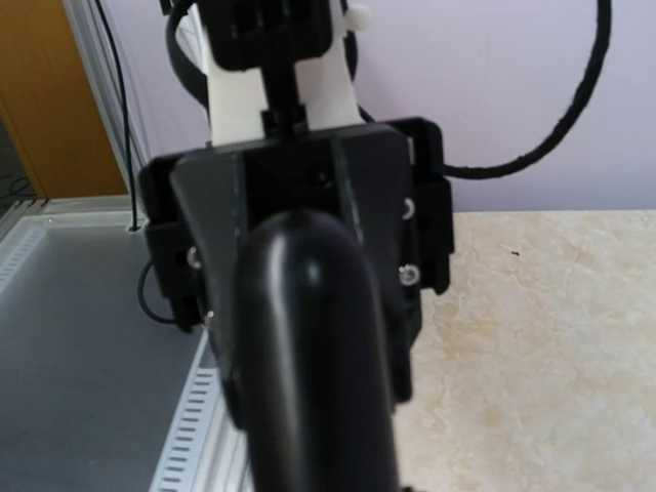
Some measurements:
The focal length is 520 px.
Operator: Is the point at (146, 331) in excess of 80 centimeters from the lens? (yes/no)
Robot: no
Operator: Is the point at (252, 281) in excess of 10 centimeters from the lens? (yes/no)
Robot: no
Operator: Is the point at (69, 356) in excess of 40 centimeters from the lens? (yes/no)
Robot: yes
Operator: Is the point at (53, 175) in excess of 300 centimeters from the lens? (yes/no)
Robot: no
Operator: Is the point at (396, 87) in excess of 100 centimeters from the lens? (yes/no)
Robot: no
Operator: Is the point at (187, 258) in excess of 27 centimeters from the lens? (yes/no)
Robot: no
